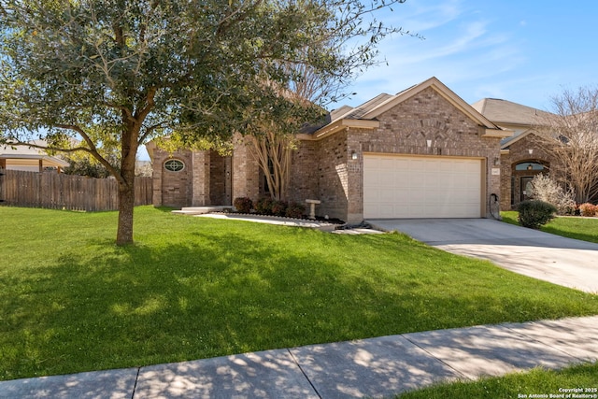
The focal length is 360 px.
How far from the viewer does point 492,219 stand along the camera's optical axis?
1402 centimetres

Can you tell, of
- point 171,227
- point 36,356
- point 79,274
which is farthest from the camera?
point 171,227

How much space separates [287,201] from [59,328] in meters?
11.4

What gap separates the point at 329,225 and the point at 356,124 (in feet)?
12.1

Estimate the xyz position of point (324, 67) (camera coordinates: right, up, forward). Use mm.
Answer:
(507, 2599, 7098)

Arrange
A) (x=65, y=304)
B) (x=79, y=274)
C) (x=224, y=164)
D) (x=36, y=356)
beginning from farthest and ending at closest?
(x=224, y=164), (x=79, y=274), (x=65, y=304), (x=36, y=356)

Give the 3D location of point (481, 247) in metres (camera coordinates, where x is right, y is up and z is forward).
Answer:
(4.83, -1.26, 9.52)

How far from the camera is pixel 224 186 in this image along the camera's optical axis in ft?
64.4

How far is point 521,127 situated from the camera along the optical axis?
23250 millimetres

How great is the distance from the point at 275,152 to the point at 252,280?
9.57 metres

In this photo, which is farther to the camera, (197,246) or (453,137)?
(453,137)

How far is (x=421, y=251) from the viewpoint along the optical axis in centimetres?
842

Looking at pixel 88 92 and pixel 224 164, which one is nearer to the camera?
pixel 88 92

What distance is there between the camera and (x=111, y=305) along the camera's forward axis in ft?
15.4

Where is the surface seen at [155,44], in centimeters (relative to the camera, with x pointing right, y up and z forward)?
(-214, 232, 538)

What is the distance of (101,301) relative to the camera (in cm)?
479

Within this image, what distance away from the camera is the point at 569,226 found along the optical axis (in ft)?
45.7

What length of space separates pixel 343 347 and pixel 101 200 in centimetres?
1755

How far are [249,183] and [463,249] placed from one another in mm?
9722

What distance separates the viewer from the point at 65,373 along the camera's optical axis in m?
3.16

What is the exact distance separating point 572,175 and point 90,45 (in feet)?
73.5

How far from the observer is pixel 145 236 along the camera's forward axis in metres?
8.73
